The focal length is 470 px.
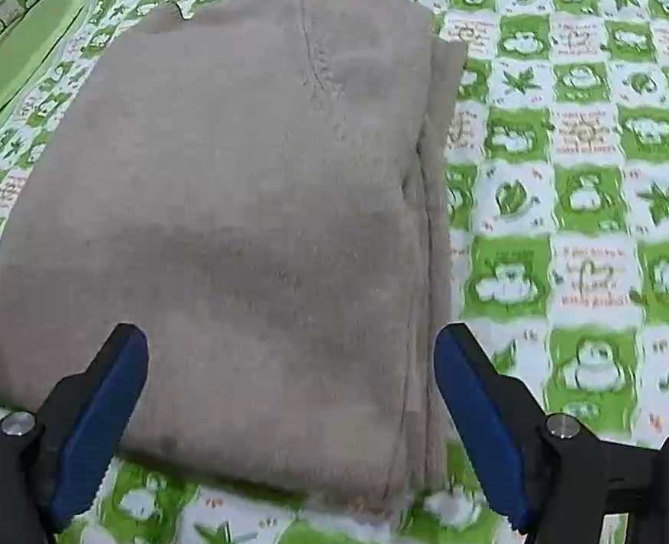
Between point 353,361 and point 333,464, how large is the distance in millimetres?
38

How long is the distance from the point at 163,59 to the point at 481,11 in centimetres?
23.2

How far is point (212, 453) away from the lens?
16.3 cm

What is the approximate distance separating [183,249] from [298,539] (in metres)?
0.13

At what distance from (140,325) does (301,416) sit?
3.02 inches

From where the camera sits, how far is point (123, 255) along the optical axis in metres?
0.19

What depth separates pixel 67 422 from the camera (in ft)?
0.24

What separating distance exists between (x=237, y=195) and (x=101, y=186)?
0.242ft

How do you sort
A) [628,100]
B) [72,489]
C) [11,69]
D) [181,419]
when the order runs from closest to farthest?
[72,489], [181,419], [628,100], [11,69]

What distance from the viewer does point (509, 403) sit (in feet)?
0.28

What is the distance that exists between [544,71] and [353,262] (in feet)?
0.68

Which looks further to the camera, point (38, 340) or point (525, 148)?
point (525, 148)

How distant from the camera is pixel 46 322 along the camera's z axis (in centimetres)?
18.9

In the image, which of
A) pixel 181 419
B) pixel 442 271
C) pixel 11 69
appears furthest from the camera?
pixel 11 69

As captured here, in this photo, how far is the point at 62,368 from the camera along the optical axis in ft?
0.60

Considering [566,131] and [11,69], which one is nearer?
[566,131]

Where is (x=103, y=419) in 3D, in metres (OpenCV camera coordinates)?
(-0.046, 0.032, 0.085)

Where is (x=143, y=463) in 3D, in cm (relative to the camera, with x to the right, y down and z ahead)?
(-8.2, 8.8, 18.7)

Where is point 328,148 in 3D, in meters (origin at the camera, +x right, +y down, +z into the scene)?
(-0.002, -0.052, 0.196)

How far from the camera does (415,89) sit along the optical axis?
0.22m

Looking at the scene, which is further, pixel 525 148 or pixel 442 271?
pixel 525 148

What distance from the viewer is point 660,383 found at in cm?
14.9

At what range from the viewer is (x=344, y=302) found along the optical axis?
17.4cm
